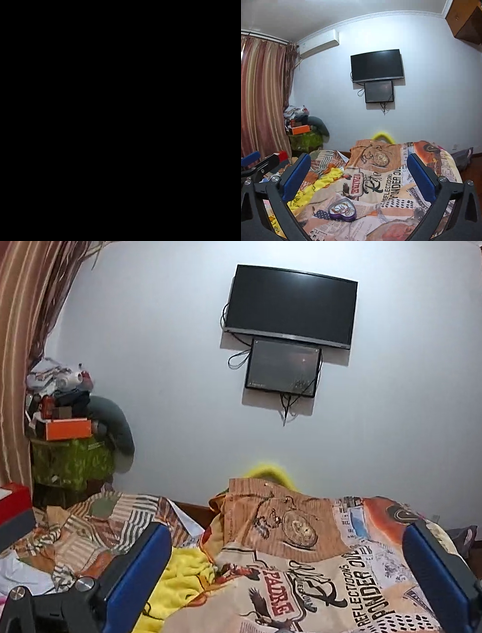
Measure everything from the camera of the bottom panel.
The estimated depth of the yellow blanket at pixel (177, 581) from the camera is 53 cm.
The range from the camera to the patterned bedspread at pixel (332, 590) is 46 cm.
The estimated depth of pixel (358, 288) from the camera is 145 cm.
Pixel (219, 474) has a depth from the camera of 172 cm.
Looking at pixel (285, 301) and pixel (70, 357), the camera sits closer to pixel (285, 301).
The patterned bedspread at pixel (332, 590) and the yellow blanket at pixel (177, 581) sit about 32 cm from each other.
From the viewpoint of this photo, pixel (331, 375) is 155 cm away.
